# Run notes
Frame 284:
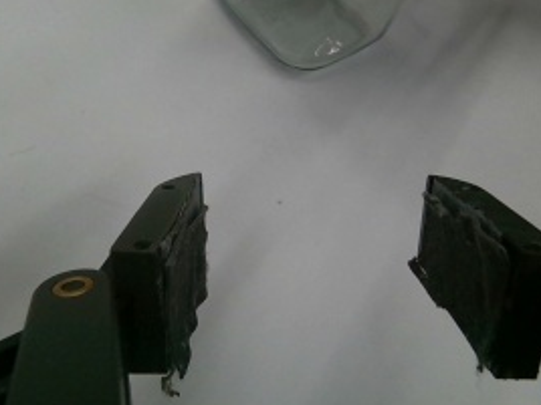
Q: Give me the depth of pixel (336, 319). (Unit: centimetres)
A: 15 cm
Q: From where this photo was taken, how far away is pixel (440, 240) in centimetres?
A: 10 cm
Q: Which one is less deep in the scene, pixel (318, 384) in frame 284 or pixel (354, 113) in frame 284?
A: Pixel (318, 384) in frame 284
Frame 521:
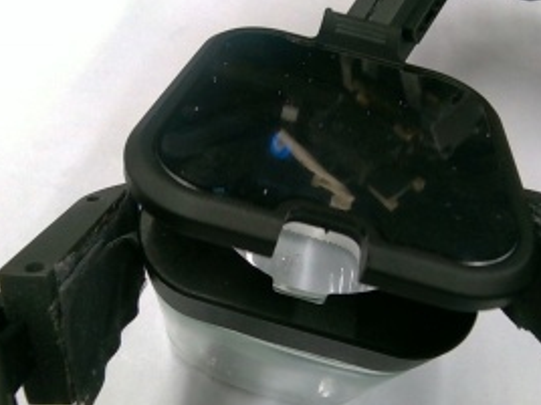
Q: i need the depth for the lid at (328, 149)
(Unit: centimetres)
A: 8 cm
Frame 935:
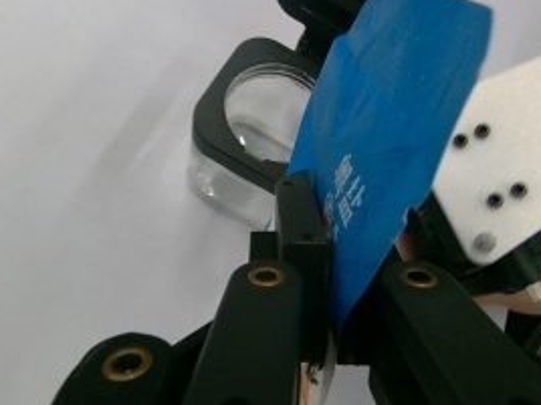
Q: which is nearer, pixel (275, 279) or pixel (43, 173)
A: Pixel (275, 279)
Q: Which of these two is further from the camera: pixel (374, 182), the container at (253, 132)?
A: The container at (253, 132)
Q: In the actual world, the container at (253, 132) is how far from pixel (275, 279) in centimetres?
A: 23 cm
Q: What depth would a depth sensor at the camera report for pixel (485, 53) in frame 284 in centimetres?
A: 25 cm
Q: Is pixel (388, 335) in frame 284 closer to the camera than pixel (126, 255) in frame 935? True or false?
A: True
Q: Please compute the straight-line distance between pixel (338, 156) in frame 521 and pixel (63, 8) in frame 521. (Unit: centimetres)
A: 24 cm
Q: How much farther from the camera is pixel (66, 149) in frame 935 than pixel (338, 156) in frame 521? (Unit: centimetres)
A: 19 cm
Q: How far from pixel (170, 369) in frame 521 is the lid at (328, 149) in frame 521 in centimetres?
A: 11 cm
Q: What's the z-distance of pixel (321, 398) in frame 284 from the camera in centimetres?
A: 14 cm
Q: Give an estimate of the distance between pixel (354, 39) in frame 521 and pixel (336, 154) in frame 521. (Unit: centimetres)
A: 5 cm
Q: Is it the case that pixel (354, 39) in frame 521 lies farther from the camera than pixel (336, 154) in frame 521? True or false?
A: True
